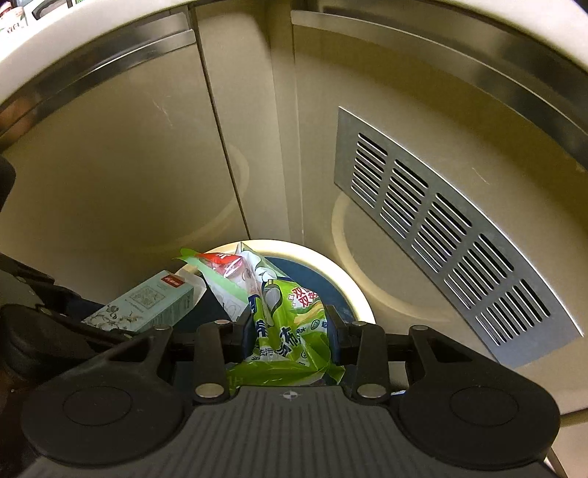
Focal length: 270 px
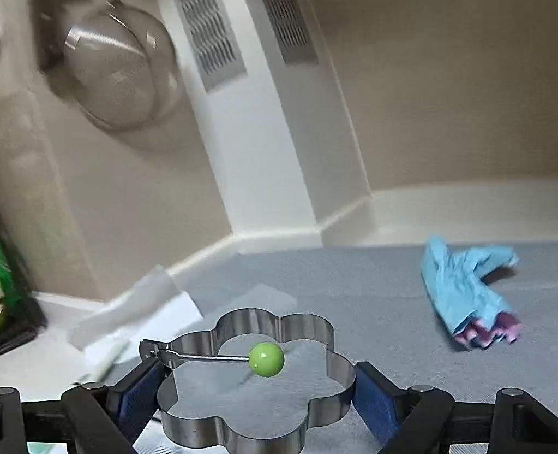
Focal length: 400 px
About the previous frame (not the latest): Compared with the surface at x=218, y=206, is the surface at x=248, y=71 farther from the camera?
No
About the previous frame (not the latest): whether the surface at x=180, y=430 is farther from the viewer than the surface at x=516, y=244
No
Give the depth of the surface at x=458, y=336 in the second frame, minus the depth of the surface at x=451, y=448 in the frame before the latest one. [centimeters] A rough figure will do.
21 centimetres
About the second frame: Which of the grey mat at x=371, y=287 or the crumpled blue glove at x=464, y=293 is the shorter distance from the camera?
The crumpled blue glove
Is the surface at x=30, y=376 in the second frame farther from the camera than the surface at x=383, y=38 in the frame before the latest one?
Yes
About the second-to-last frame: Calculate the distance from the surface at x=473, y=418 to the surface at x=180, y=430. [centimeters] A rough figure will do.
6 centimetres
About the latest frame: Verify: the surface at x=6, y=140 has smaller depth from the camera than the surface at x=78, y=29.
No
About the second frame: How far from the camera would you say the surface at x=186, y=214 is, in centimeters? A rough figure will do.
52 centimetres
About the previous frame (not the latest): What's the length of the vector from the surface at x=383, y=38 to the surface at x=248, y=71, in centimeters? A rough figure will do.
15 centimetres
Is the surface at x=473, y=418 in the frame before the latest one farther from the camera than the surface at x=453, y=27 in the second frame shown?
No
